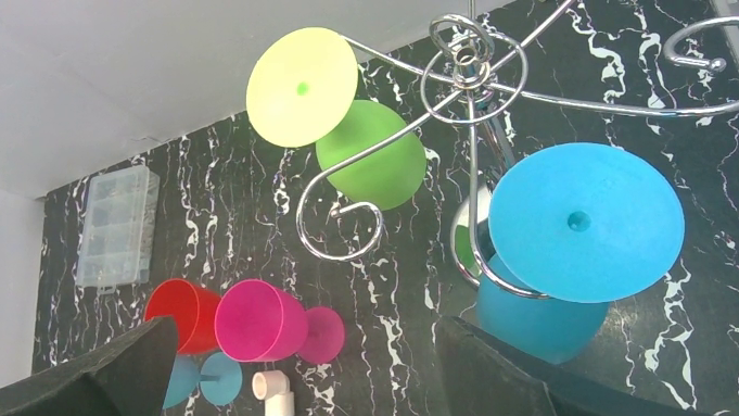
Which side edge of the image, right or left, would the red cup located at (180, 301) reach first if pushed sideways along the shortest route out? Left
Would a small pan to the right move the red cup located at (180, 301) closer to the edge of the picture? Yes
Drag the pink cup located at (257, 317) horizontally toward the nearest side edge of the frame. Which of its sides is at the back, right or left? Right
